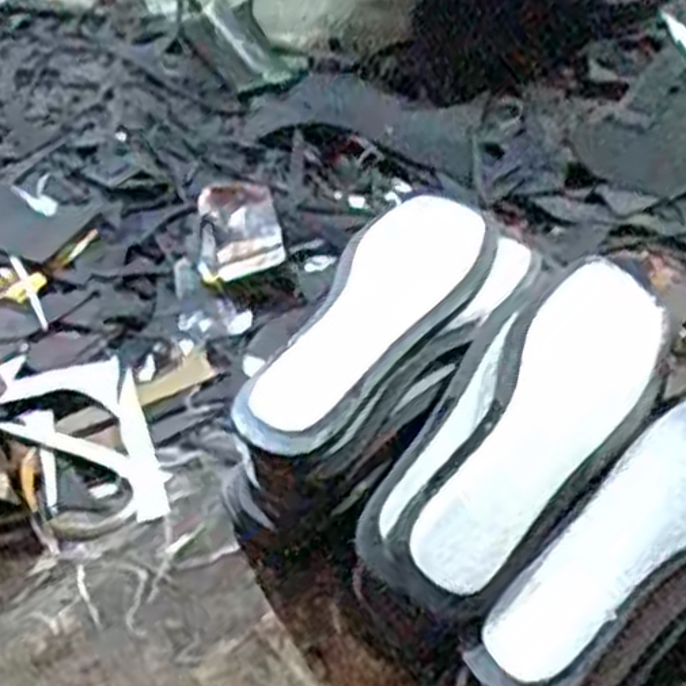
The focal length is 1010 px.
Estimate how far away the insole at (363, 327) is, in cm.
61.0
